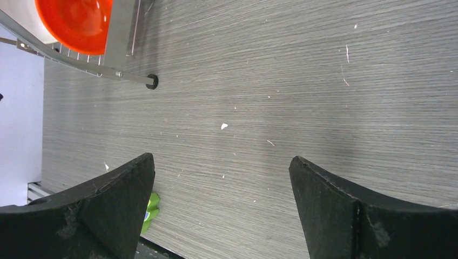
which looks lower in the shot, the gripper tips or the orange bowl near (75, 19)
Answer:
the gripper tips
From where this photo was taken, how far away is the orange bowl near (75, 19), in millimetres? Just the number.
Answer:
316
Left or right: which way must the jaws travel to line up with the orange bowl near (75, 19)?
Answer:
left
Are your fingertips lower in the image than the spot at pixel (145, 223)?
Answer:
no
